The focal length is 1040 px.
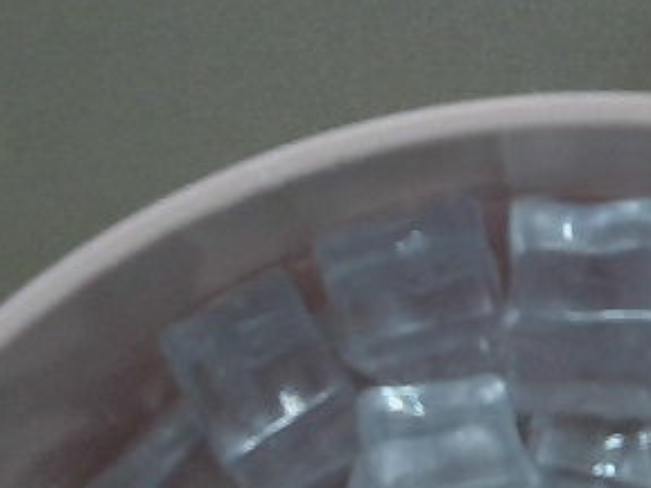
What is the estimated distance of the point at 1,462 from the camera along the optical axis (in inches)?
5.51

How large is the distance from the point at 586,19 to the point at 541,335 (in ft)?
0.297

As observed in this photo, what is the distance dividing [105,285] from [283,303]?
3.2 cm

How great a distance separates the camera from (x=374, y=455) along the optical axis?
0.471 feet

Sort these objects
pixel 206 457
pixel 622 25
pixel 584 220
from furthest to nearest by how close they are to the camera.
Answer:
pixel 622 25 > pixel 206 457 > pixel 584 220

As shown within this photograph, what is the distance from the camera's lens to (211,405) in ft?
0.494

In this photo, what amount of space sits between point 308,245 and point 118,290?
2.5 centimetres

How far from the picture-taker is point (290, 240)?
5.14 inches

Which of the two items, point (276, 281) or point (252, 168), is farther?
point (276, 281)

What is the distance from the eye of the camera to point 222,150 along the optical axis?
21.4 centimetres

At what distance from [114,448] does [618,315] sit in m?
0.080

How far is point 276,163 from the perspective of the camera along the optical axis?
0.111 metres

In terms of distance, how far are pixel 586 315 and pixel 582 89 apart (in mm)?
81

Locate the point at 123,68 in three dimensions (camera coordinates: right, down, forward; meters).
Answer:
(-0.040, -0.035, 0.216)

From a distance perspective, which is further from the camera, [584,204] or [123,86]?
[123,86]

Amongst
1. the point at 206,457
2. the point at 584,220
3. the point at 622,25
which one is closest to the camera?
the point at 584,220

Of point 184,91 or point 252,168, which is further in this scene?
point 184,91

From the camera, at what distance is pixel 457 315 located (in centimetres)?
13.8

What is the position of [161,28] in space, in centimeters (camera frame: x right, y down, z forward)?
(-3.2, -4.3, 21.5)

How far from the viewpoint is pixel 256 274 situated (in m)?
0.137

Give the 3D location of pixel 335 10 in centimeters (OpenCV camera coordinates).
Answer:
(0.2, -4.7, 21.0)

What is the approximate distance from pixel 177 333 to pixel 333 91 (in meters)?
0.082

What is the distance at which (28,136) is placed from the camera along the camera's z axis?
0.719 feet
